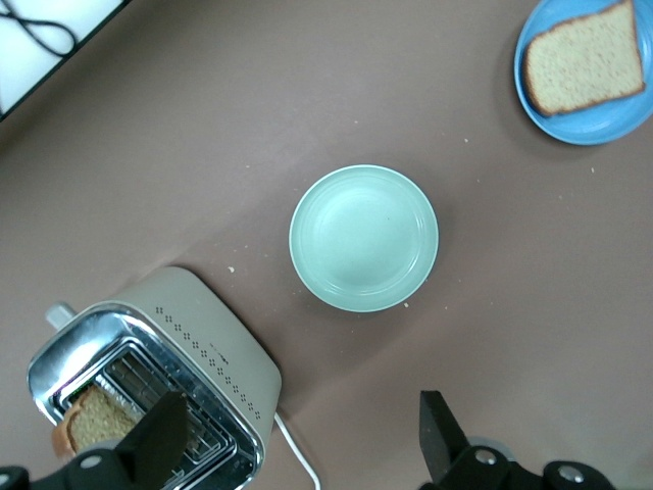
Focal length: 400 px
Question: Suppose the robot wants the toaster to leave its view as fast as possible. Should it rotate the camera right or left?
Answer: right

Question: To back away from the toaster, should the gripper move toward the left or right side of the image?
Answer: right

